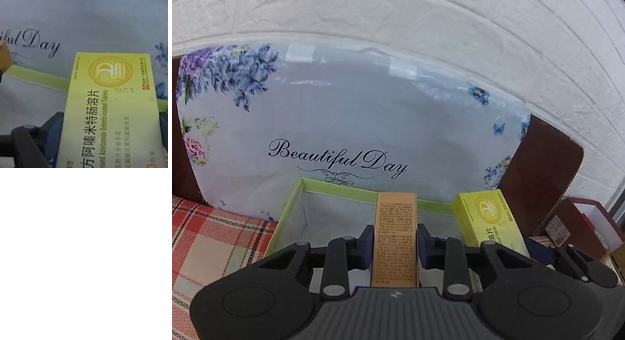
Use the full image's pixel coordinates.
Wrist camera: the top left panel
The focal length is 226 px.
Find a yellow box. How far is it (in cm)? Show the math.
Location: (109, 107)
Edges: (63, 115), (159, 115)
Span in pixels = 159 - 63 = 96 px
Actual span ≈ 5.9 cm
Depth = focal length × actual span / span in pixels = 226 × 5.9 / 96 = 13.9 cm
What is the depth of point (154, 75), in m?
0.265
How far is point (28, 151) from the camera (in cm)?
7.3
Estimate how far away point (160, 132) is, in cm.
12.7
